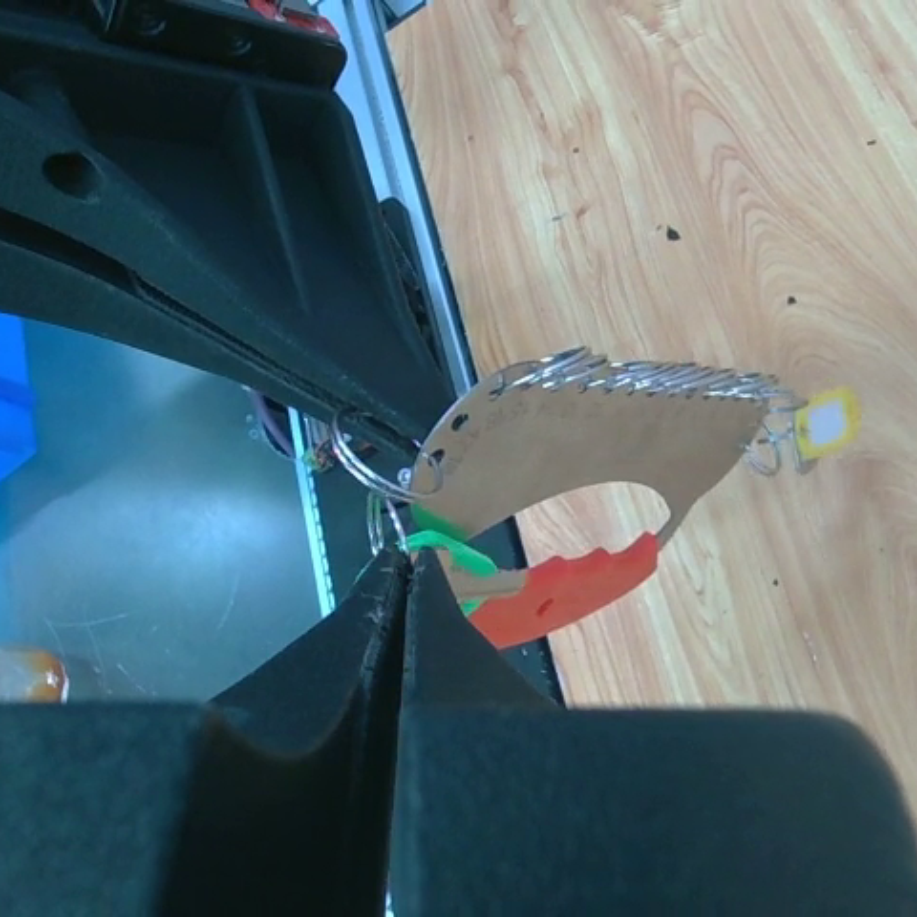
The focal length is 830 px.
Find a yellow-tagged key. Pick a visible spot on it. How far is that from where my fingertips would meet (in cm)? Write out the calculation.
Where the fingertips would meet: pixel (408, 562), depth ≈ 14.9 cm
Yellow-tagged key: pixel (828, 419), depth ≈ 37.5 cm
Ahead = object depth - fingertip depth = 37.5 - 14.9 = 22.6 cm
Right of the fingertips ≈ 18.3 cm
Down from the fingertips ≈ -3.5 cm
Distance = √(ahead² + right² + down²) = √(22.6² + 18.3² + (-3.5)²) = 29.3 cm
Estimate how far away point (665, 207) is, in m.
0.44
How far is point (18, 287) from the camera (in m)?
0.15
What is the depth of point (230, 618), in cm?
52.6
